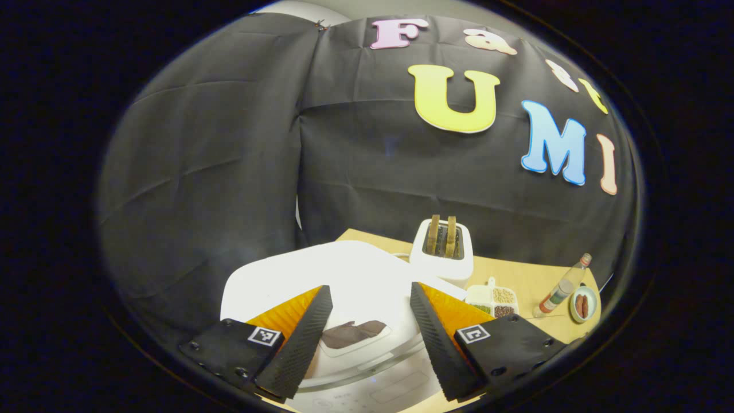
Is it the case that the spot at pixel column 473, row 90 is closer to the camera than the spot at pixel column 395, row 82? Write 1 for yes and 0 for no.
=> 1
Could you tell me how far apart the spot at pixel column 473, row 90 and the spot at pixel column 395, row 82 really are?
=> About 30.7 centimetres.
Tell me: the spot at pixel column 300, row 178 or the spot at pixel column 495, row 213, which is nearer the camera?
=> The spot at pixel column 495, row 213.
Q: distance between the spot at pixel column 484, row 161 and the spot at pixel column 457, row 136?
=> About 14.2 centimetres.
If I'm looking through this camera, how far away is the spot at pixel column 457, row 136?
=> About 54.8 centimetres.
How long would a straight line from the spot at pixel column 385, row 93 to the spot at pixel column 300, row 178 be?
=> About 62.8 centimetres.
